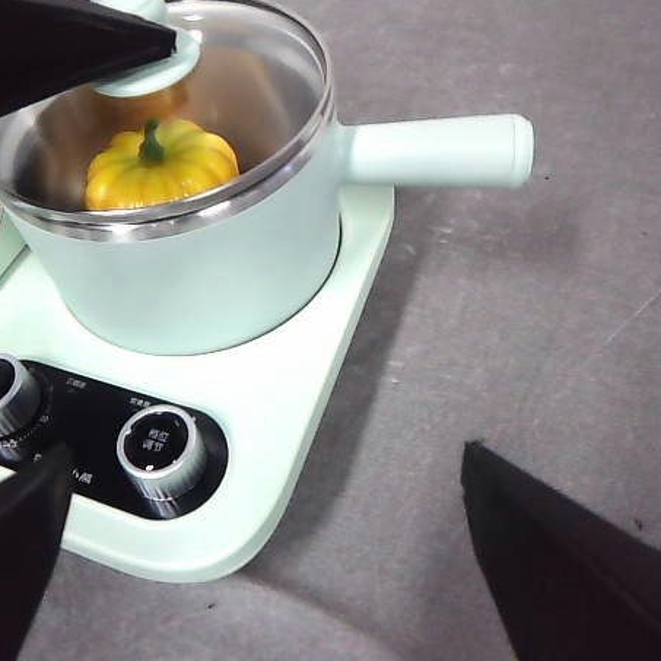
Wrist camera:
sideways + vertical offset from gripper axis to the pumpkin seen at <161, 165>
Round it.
Left: 2 in, then up: 1 in.

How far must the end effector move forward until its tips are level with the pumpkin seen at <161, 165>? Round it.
~8 in.

